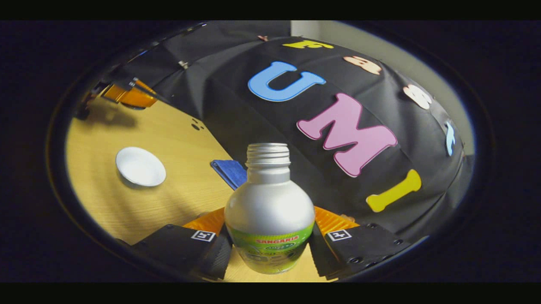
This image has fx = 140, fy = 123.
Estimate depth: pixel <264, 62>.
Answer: 503 millimetres
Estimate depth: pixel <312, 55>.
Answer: 481 millimetres
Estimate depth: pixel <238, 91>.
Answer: 561 millimetres
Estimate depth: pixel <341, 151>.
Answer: 485 millimetres
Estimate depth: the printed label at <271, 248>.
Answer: 59 millimetres
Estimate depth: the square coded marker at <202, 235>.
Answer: 58 millimetres
